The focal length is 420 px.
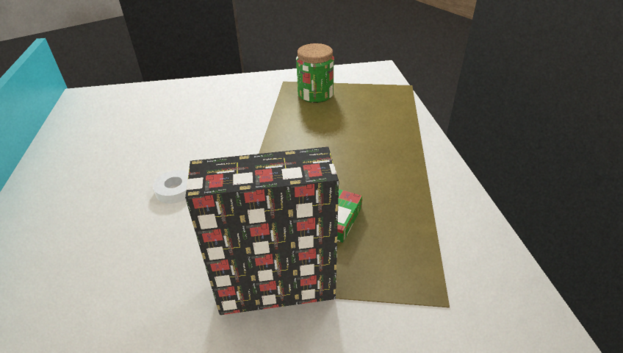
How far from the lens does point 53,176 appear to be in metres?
0.799

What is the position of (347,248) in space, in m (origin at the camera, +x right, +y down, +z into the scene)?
(0.056, 0.112, 0.644)

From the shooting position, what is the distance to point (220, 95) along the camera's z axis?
3.377 feet

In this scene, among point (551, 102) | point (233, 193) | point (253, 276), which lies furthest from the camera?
point (551, 102)

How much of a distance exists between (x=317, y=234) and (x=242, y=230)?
0.087 meters

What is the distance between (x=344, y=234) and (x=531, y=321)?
277mm

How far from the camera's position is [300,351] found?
0.522 m

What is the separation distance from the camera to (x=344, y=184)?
29.91 inches

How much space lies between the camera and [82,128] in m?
0.929

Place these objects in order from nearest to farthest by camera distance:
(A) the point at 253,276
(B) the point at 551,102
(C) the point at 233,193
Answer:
1. (C) the point at 233,193
2. (A) the point at 253,276
3. (B) the point at 551,102

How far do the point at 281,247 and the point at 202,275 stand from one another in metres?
0.187

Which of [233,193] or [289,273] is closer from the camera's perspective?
[233,193]

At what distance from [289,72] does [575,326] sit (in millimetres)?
853

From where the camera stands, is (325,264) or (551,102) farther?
(551,102)

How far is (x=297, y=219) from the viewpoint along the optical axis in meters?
0.465

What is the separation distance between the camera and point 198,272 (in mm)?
618

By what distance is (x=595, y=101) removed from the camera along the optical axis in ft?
2.476

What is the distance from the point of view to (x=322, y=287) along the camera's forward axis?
0.554m

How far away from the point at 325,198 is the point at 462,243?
30.9cm

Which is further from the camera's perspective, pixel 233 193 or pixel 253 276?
pixel 253 276

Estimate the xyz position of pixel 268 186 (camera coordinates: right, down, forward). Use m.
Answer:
(-0.045, 0.010, 0.432)

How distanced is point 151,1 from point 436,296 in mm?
1986

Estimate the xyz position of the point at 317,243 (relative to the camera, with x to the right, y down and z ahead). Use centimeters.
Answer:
(0.7, 8.0, 49.5)
